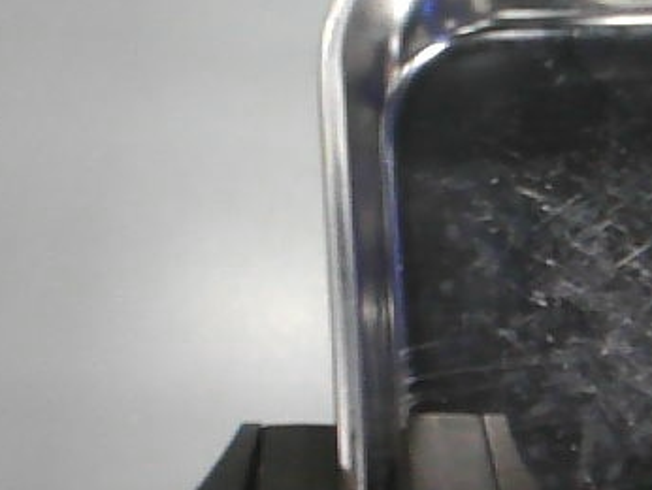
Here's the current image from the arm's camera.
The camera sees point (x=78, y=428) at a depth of 1.184 m.
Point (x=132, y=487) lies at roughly 1.204 m from the camera.
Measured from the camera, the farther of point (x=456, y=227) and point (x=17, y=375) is point (x=17, y=375).
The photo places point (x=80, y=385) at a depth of 1.203 m.
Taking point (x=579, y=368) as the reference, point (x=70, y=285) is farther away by 1.090 m.
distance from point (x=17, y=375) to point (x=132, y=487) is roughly 0.200 m
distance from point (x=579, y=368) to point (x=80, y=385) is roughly 1.123 m
